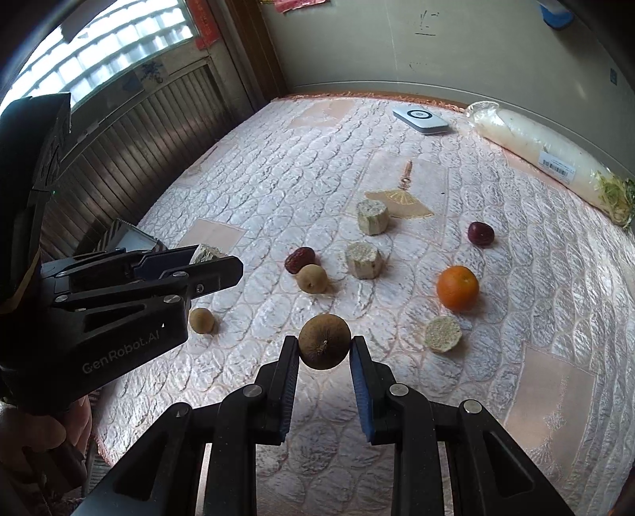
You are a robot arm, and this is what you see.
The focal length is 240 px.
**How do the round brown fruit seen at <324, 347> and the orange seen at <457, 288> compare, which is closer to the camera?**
round brown fruit

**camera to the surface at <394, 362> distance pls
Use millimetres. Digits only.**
163

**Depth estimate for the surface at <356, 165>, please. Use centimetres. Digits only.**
28.5

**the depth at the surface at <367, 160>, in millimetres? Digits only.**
286

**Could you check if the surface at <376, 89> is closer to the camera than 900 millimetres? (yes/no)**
yes

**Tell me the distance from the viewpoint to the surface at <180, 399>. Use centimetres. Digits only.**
18.0

